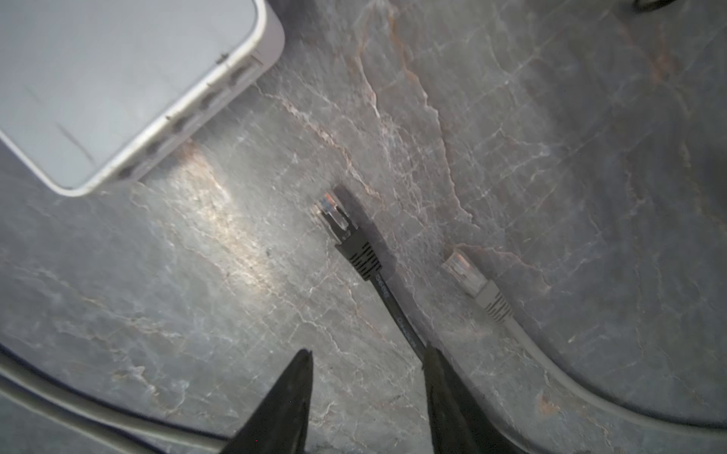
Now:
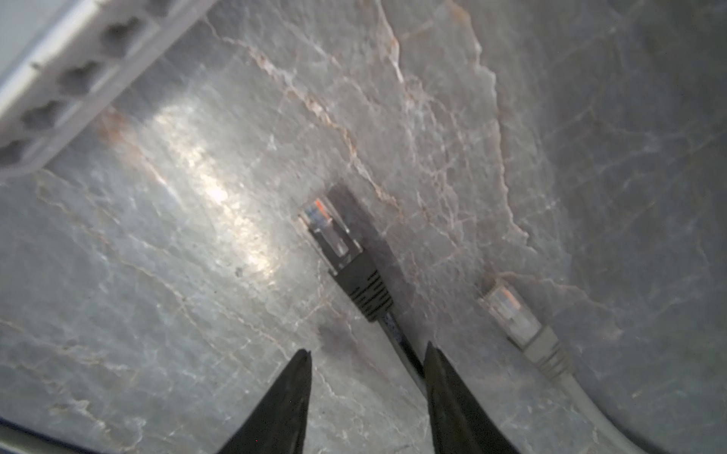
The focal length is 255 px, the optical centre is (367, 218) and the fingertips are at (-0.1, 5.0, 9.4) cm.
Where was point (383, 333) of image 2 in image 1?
[376, 293]
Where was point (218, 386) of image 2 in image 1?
[249, 348]
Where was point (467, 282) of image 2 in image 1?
[433, 252]
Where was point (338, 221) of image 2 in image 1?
[341, 208]
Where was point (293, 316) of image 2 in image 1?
[308, 285]
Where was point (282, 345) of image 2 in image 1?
[300, 309]
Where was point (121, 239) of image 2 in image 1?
[186, 230]
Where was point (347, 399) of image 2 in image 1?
[350, 355]
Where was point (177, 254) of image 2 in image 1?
[225, 240]
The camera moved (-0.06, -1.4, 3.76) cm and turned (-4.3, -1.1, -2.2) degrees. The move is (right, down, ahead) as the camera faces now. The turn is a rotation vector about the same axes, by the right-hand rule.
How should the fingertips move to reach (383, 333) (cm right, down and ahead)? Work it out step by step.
Same point in image 1: (376, 293)
Lens distortion: small
Corrected for the turn = (376, 293) rotated by (4.3, 1.1, 2.2) degrees = (378, 273)
Disparity in y = 273 - 333 = -60 px
Pixels from centre = 273 - 218 = 55 px
Depth = (focal length * move down - pixels from centre * move ahead) / disparity = (255 * (-1.4) - 55 * 3.76) / (-60) = (-357 - 206.8) / (-60) = -563.8 / (-60) = 9.4 cm
Right of the camera ≈ 0.6 cm
Down from the camera ≈ 4.0 cm
From the fingertips = (right, down, depth) - fingertips = (0.6, 4.0, 9.4) - (-0.1, 5.0, 9.4) = (0.7, -1.0, 0.0) cm
Is that point where the fingertips would close? yes
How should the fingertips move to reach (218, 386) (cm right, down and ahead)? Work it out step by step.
Same point in image 1: (249, 348)
Lens distortion: small
Corrected for the turn = (249, 348) rotated by (4.3, 1.1, 2.2) degrees = (254, 319)
Disparity in y = 319 - 386 = -67 px
Pixels from centre = 319 - 218 = 101 px
Depth = (focal length * move down - pixels from centre * move ahead) / disparity = (255 * (-1.4) - 101 * 3.76) / (-67) = (-357 - 379.76) / (-67) = -736.76 / (-67) = 11.0 cm
Right of the camera ≈ -6.5 cm
Down from the camera ≈ 6.8 cm
From the fingertips = (right, down, depth) - fingertips = (-6.5, 6.8, 11.0) - (-0.1, 5.0, 9.4) = (-6.4, 1.8, 1.6) cm
Is that point where the fingertips would close? no
